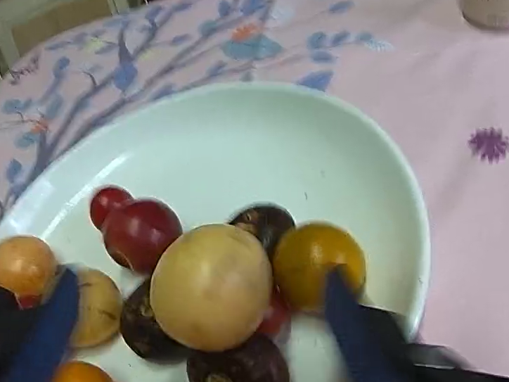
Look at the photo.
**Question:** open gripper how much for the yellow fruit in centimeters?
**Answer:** Roughly 4.0 cm

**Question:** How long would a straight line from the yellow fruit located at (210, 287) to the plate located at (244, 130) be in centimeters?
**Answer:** Roughly 15.2 cm

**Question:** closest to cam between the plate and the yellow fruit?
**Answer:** The yellow fruit

